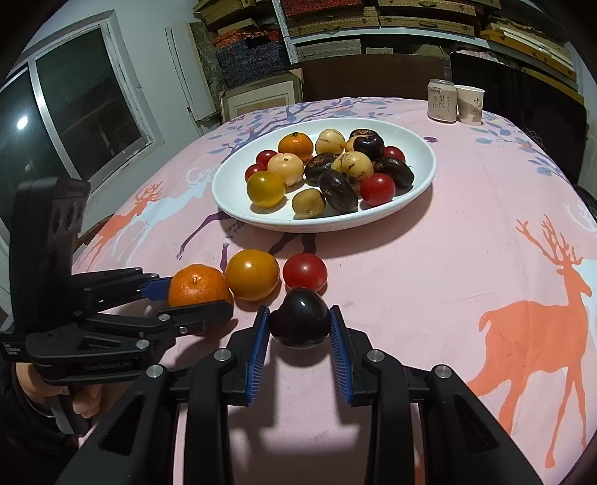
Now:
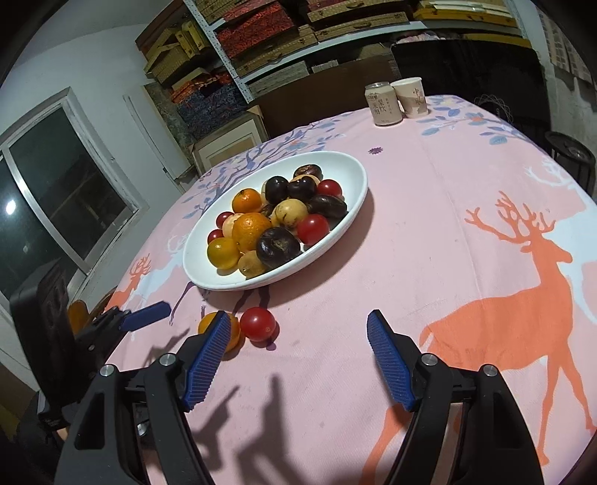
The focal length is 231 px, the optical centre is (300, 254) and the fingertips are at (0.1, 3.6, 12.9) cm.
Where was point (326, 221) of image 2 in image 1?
[394, 184]
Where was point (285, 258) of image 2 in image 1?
[343, 209]
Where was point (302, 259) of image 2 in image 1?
[362, 216]
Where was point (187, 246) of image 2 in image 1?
[218, 175]
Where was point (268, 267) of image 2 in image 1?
[324, 212]
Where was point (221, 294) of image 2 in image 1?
[253, 233]
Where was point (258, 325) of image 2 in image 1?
[309, 275]
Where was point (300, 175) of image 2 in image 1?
[364, 135]
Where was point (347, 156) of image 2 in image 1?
[410, 132]
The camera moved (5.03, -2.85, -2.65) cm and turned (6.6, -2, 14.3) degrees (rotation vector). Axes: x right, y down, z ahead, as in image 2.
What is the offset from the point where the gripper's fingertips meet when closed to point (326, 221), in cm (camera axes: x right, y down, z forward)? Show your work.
Same point in image 1: (394, 184)
Lens distortion: too large to triangulate
Estimated depth ≈ 21.2 cm
Right of the camera = (x - centre x) × depth / focal length = (326 - 300) × 21.2 / 231 = 2.4 cm
Down from the camera = (y - centre y) × depth / focal length = (221 - 254) × 21.2 / 231 = -3.0 cm
Offset = (right, down, depth) - fingertips = (2.4, -3.0, 21.2) - (0.1, 3.6, 12.9) = (2.3, -6.6, 8.3) cm
Between the fingers? no
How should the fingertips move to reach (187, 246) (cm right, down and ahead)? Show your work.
Same point in image 1: (218, 175)
Lens distortion: too large to triangulate
Estimated depth ≈ 29.4 cm
Right of the camera ≈ -15.7 cm
Down from the camera ≈ -1.2 cm
Offset = (right, down, depth) - fingertips = (-15.7, -1.2, 29.4) - (0.1, 3.6, 12.9) = (-15.8, -4.8, 16.5) cm
Between the fingers? no
